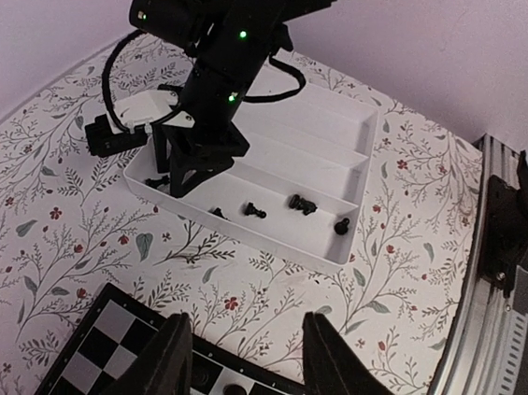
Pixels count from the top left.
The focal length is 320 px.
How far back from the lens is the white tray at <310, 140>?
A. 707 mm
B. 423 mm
B

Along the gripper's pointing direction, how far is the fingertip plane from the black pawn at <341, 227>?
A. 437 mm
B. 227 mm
B

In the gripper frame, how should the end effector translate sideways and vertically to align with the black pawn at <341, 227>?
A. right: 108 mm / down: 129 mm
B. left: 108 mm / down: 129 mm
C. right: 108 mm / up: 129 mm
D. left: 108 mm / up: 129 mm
A

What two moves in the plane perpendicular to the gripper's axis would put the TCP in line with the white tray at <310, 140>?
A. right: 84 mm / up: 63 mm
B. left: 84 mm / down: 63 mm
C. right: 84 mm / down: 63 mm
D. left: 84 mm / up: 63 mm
C

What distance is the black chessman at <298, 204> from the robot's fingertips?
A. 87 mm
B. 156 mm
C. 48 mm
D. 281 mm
D

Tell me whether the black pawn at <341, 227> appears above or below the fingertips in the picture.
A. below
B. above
B

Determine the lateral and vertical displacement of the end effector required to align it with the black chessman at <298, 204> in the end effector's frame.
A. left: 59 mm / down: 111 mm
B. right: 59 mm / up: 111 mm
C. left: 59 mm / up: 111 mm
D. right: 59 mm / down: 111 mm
D

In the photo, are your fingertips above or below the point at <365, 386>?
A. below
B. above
B

